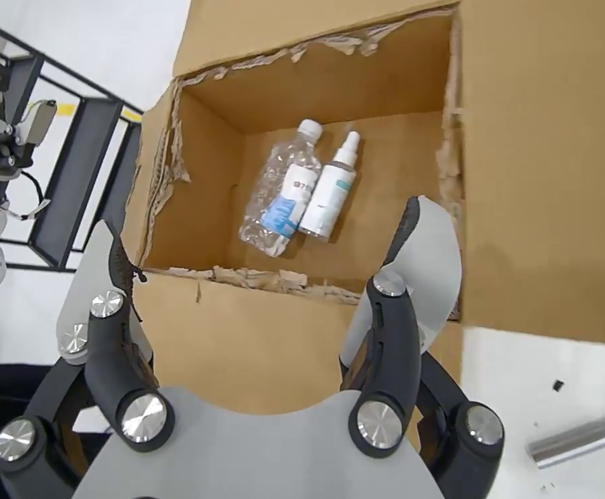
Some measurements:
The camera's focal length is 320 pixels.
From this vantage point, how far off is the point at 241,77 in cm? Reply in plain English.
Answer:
33.8 cm or so.
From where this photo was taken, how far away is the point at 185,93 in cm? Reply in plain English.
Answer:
Roughly 36.7 cm from the viewpoint.
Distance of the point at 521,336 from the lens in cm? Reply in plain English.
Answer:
Approximately 33.0 cm.
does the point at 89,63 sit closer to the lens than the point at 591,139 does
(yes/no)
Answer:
no
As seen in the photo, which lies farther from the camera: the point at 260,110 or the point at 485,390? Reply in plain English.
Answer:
The point at 260,110 sits farther back.
